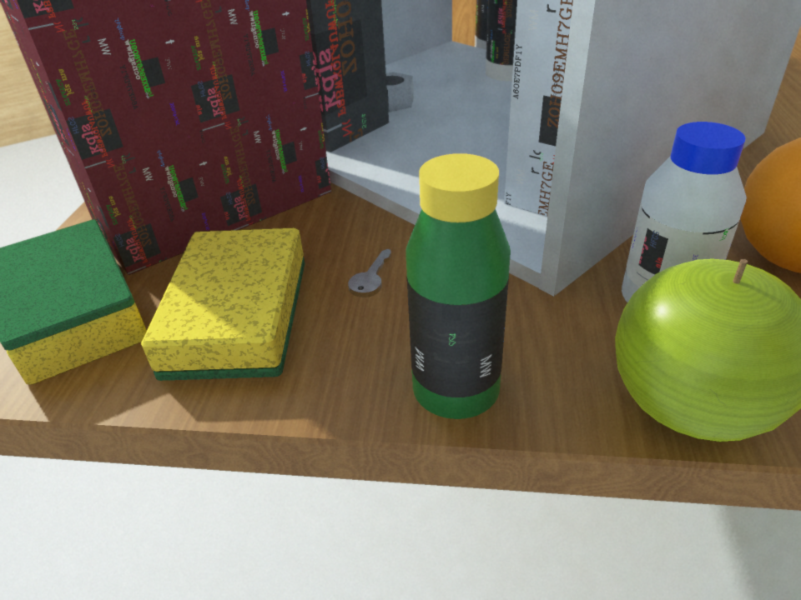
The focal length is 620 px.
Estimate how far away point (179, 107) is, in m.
0.362
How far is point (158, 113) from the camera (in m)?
0.356
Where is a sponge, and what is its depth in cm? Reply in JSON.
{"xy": [228, 307], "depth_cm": 32.1}
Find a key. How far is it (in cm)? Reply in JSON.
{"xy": [369, 278], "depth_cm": 37.2}
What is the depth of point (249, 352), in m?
0.305
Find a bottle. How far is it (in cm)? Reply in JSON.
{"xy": [688, 203], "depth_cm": 29.4}
